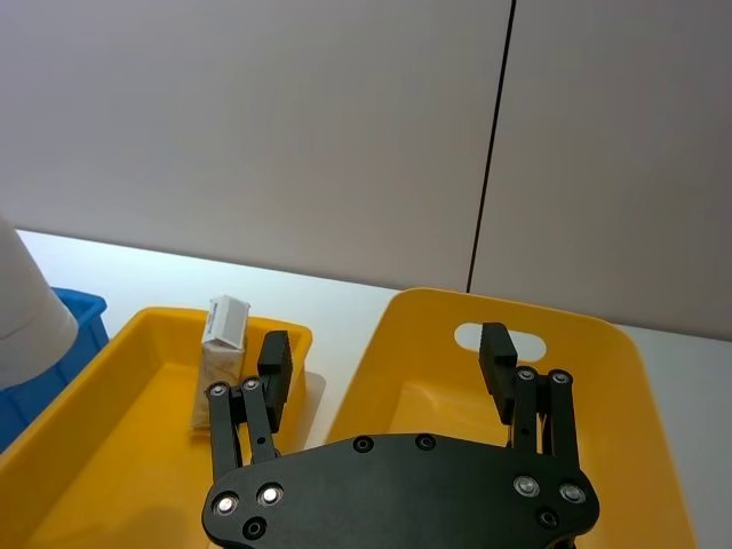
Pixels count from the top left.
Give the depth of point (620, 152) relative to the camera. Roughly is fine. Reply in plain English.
Point (620, 152) is at a depth of 44 cm.
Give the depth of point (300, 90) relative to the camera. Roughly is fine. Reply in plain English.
Point (300, 90) sits 49 cm from the camera.
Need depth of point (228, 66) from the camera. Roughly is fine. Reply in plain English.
The camera sees point (228, 66) at a depth of 49 cm.
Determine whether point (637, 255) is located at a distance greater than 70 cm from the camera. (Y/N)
N
